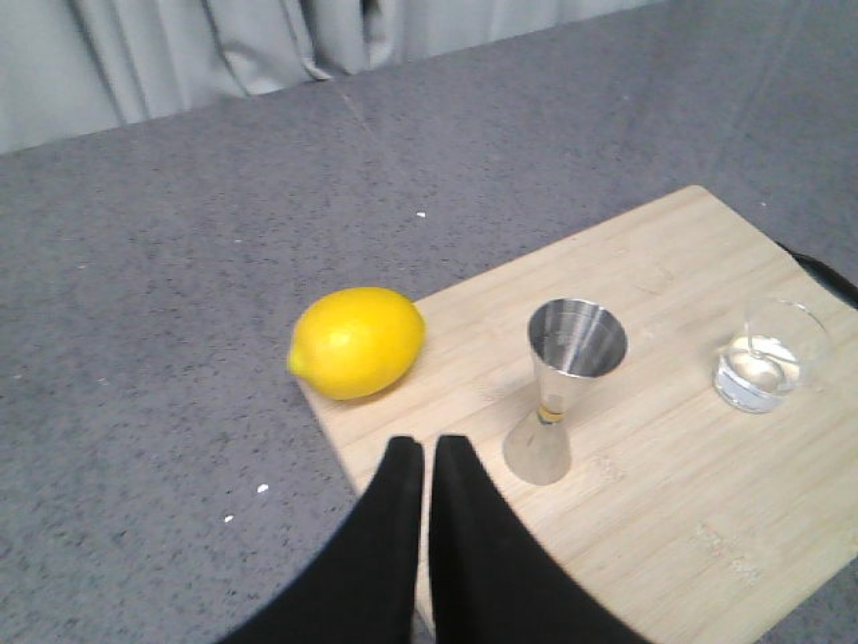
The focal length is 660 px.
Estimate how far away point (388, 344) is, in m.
0.383
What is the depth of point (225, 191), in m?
0.570
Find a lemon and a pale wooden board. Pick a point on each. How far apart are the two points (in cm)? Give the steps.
Lemon: at (358, 336), depth ≈ 37.5 cm
Pale wooden board: at (701, 515), depth ≈ 37.5 cm
Difference in the image plane ≈ 21.8 cm
Depth difference = 37.5 - 37.5 = 0.0 cm
Distance = √(difference in the image plane² + depth difference²) = √(21.8² + 0.0²) = 21.8 cm
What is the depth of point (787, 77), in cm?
72.8
